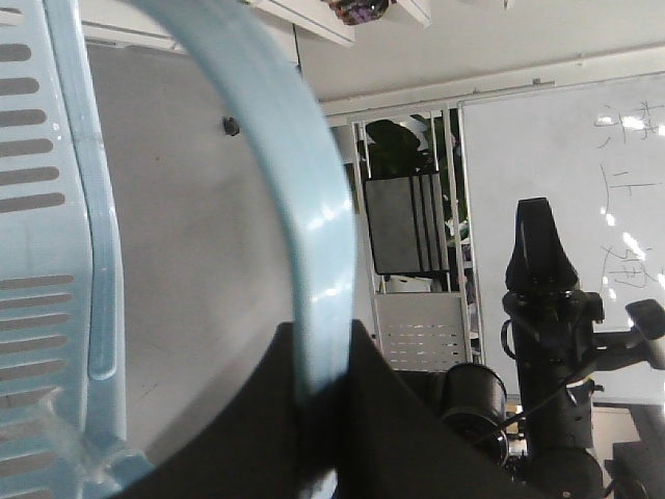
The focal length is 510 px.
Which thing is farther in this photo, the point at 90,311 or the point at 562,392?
the point at 562,392

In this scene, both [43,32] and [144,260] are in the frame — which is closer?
[43,32]

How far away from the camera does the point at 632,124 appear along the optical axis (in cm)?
168.9

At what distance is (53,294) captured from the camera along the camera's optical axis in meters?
0.28

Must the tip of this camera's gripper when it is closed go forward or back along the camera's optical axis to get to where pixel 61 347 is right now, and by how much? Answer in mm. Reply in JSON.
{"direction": "forward", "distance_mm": 152}

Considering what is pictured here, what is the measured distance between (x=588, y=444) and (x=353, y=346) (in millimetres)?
424

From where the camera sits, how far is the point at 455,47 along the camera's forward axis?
6.948ft

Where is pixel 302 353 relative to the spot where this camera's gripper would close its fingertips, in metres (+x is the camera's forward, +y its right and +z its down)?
(-0.027, -0.003, -0.007)

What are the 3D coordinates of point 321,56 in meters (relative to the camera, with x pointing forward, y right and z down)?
(2.315, 0.009, -0.778)

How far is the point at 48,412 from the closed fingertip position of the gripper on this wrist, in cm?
20.6

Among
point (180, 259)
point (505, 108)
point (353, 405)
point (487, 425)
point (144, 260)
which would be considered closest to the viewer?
point (353, 405)

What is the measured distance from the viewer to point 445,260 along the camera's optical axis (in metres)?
2.00

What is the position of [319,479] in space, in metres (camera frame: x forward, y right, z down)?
(0.091, 0.000, 0.044)

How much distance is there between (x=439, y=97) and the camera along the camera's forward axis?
2.16 metres

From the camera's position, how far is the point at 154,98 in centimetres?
146.3

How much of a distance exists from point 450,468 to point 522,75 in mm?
2137

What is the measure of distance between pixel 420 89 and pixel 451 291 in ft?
2.84

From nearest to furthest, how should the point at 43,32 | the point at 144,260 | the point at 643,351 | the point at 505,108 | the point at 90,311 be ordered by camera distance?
the point at 43,32
the point at 90,311
the point at 643,351
the point at 144,260
the point at 505,108

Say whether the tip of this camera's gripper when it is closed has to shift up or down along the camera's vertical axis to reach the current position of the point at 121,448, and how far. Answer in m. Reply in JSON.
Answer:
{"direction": "down", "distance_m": 0.077}

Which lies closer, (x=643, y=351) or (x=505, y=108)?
(x=643, y=351)

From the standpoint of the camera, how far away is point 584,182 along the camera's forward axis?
5.839 ft

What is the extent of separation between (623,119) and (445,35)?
2.551 feet

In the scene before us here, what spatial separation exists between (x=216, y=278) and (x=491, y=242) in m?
1.02

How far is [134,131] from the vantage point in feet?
4.51

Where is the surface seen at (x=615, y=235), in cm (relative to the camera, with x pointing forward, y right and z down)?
(178.8, 102.7, 2.3)

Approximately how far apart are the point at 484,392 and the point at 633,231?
1.58 m

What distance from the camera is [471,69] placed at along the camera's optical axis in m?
2.12
